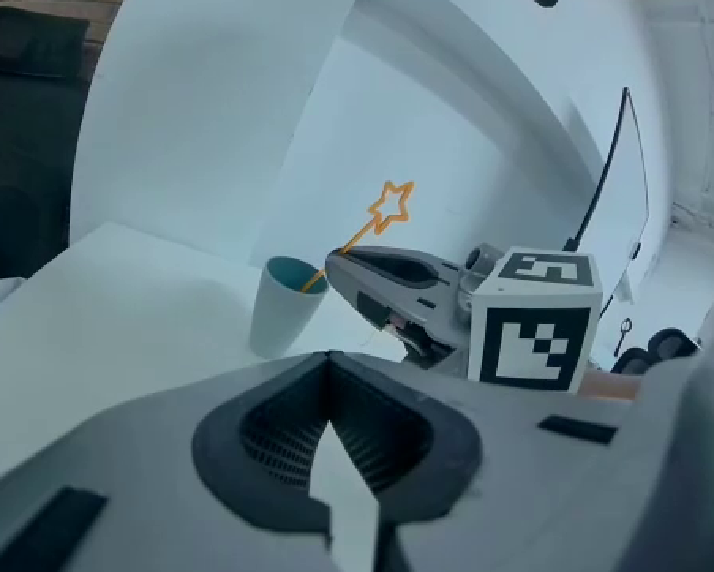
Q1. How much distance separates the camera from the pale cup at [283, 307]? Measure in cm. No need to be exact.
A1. About 25 centimeters.

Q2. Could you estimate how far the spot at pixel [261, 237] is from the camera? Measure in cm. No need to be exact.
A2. About 59 centimeters.

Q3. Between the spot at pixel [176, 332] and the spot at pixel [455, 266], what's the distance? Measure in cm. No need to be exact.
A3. About 32 centimeters.

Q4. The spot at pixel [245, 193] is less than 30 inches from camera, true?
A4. Yes.

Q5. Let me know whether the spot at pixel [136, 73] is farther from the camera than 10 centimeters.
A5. Yes.

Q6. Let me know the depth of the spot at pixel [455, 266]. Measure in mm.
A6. About 203 millimeters.

